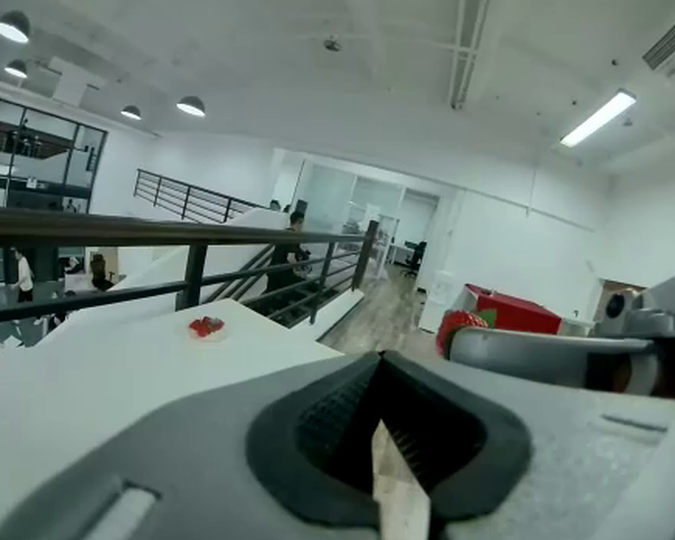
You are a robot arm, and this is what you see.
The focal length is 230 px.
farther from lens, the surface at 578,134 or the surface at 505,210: The surface at 505,210.
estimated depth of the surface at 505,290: 3.10 metres.
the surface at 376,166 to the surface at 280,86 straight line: 2.73 metres.
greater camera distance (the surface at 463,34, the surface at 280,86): The surface at 280,86.
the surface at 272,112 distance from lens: 4.03 metres.
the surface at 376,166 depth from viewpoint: 3.55 metres.
